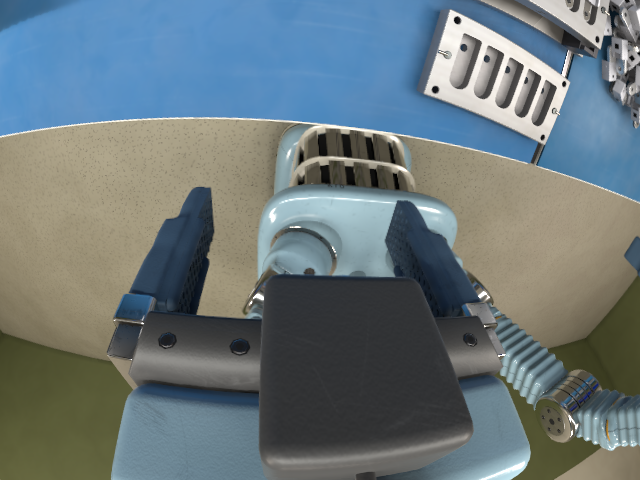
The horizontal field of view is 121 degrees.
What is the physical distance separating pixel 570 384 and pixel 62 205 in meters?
1.798

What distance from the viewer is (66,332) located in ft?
5.399

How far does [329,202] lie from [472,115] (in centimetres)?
43.9

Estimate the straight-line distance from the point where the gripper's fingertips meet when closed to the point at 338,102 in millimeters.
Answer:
110

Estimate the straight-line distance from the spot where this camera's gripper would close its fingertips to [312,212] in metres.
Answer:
0.499

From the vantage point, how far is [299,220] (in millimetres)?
663

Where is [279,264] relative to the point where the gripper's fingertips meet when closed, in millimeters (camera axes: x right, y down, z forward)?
(-71, 61, 430)

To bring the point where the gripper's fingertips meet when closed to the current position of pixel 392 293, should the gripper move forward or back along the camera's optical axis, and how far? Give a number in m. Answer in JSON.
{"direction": "back", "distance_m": 0.102}

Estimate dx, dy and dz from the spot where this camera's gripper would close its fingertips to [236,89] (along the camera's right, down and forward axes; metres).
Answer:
(-0.053, -0.099, 0.043)

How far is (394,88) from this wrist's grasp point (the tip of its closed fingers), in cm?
13.3

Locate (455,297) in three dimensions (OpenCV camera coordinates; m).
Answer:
(0.049, 0.021, 0.102)

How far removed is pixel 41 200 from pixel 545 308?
11.064 feet

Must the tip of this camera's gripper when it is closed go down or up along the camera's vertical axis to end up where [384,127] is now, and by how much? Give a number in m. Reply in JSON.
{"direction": "up", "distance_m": 0.078}

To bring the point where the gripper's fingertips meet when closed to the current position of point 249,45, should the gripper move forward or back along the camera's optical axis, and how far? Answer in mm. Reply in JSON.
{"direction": "forward", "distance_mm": 24}

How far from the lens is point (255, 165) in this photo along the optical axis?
107.4 cm

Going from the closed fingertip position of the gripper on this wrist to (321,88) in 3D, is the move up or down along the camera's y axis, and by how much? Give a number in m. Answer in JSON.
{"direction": "up", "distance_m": 0.100}

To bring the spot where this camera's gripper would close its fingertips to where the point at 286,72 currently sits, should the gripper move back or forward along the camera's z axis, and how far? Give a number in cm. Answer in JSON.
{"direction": "forward", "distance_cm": 3.9}

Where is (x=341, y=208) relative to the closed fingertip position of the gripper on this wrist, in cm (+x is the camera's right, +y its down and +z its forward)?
(5.5, -5.6, 50.0)

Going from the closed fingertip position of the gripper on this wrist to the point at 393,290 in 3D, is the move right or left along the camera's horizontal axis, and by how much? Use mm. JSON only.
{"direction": "right", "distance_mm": 22}

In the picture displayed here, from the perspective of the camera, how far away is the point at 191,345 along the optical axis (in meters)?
0.063
